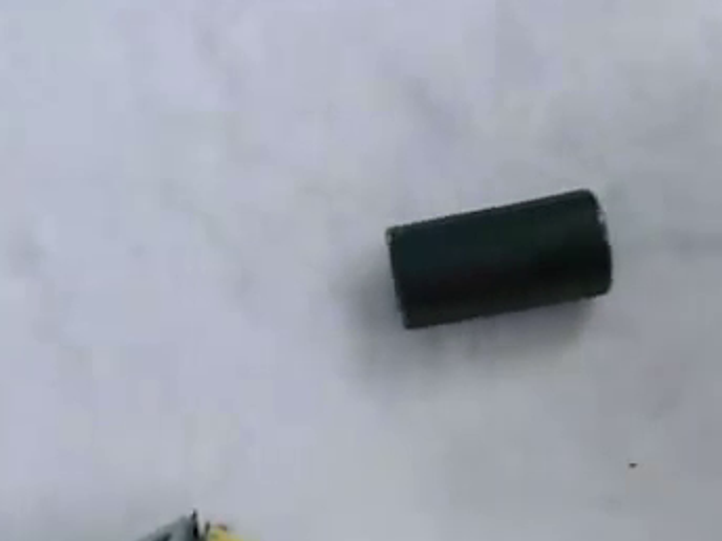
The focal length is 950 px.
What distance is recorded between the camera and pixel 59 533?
0.16 m

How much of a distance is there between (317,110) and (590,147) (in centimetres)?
5.0

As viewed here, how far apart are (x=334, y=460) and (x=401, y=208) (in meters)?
0.05

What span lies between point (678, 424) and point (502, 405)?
2.7cm

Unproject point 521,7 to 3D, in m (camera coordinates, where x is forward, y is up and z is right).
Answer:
(0.185, 0.049, 0.029)

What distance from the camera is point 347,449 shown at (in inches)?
6.13

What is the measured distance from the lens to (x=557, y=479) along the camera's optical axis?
15.0cm

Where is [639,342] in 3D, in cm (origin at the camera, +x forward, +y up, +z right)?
(15.7, -1.2, 4.4)

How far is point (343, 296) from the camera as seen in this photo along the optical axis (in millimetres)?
166

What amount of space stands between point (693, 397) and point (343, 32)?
3.65 inches

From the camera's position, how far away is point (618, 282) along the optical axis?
0.16 m

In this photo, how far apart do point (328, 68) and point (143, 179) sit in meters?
0.04

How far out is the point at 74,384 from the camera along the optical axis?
0.545ft

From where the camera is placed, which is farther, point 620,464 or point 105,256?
point 105,256

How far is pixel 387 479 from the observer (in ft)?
0.50

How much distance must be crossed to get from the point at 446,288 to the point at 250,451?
43 mm

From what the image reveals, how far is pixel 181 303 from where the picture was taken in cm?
17.0

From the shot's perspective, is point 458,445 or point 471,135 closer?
point 458,445

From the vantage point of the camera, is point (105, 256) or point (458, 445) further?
point (105, 256)

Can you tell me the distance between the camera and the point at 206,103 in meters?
0.18

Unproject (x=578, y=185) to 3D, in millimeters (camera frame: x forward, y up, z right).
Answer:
(169, 14, 37)
